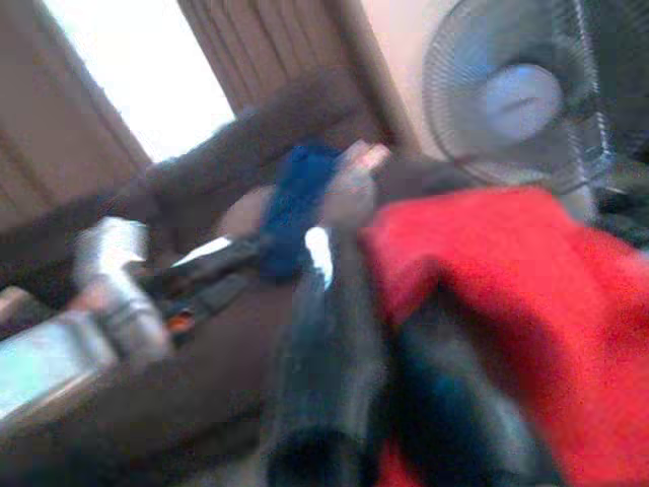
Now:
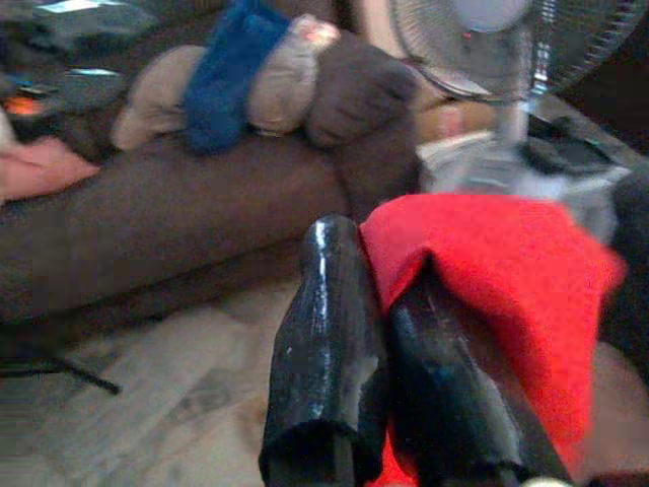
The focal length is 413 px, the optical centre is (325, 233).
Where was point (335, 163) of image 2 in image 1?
hidden
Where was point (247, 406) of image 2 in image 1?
out of view
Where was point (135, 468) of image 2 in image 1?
out of view
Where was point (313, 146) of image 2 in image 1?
hidden
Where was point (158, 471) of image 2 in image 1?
out of view
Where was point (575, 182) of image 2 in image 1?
out of view
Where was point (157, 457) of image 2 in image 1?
out of view
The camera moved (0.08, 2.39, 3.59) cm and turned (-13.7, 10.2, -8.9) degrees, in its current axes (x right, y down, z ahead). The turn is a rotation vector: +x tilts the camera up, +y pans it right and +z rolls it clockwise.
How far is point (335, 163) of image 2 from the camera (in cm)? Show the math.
In image 1: hidden, so can't triangulate
Depth by eye: about 95.0 cm
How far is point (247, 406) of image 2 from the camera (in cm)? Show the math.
In image 1: out of view, so can't triangulate
Depth by eye: about 97.7 cm
